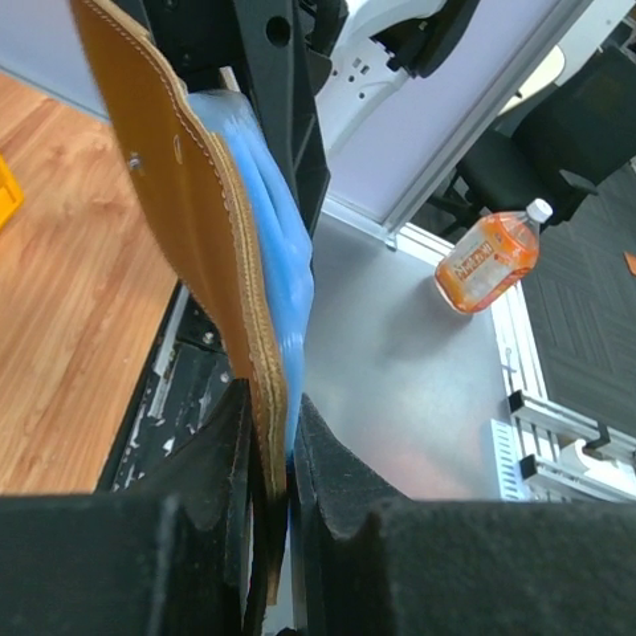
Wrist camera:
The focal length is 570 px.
Q1. Does a leftward nudge carry the orange bottle at [492, 257] away from the centre or toward the centre of the image?
A1. toward the centre

Q2. A robot ignoring depth compares the image sizes of the brown leather and the orange bottle at [492, 257]. Would it overestimate or underestimate the true size of the orange bottle at [492, 257] relative to the brown leather?
A2. underestimate

Q3. Which way must the camera pan, left or right, for the orange bottle at [492, 257] to arrive at the middle of the frame?
A3. right

Q4. Which half of the picture would contain the brown leather, right or left, after a flip that keeps the top and bottom edges where they are?
A4. right

Q5. From the camera's own point of view, is the brown leather toward its left or right?
A5. left

